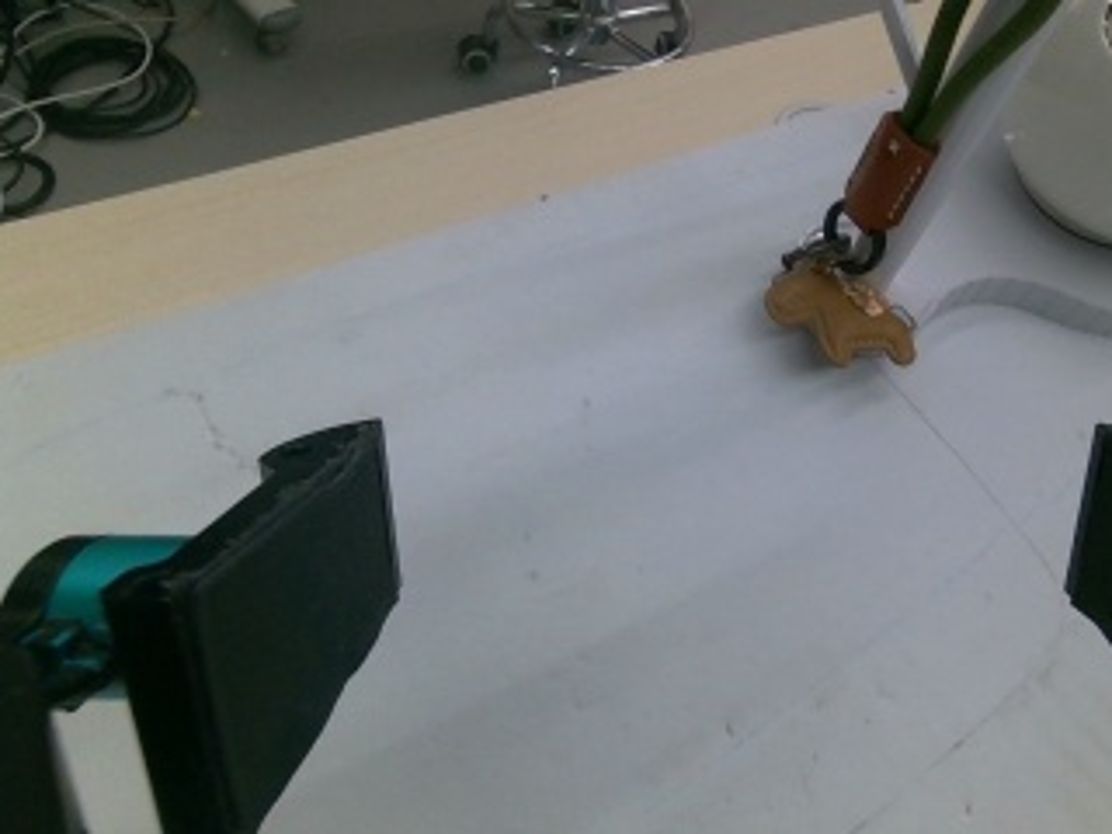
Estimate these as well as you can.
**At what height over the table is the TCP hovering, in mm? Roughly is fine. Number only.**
120

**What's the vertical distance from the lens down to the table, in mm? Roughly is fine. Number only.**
218

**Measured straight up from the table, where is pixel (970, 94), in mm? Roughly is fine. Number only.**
100

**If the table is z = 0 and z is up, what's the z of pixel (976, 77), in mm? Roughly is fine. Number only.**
107

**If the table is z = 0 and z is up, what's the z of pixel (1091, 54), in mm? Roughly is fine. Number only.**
86

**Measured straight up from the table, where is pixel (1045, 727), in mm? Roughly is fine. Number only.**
0

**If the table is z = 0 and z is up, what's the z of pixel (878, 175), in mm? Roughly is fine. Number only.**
69

